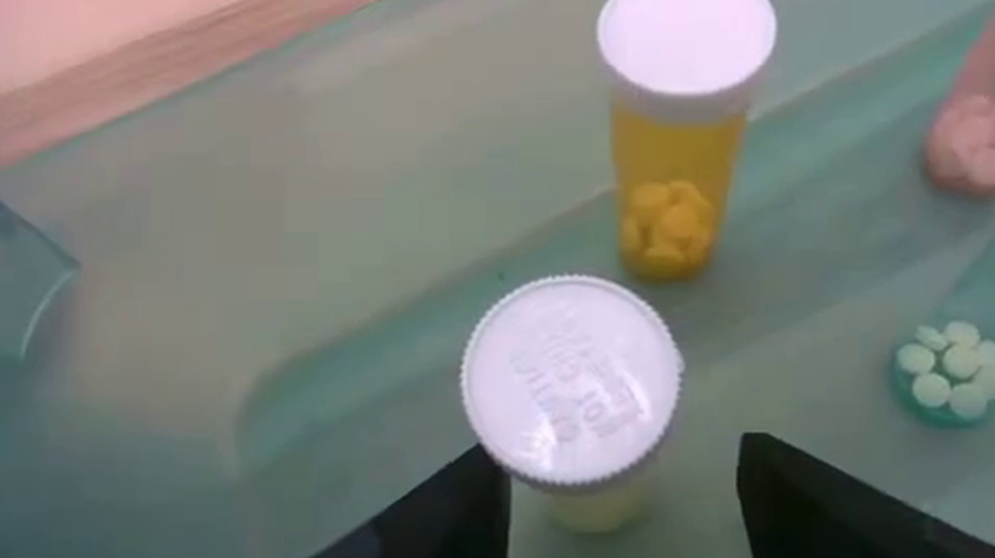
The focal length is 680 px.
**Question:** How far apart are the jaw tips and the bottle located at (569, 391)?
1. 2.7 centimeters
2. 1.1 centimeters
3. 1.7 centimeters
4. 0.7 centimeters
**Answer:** 1

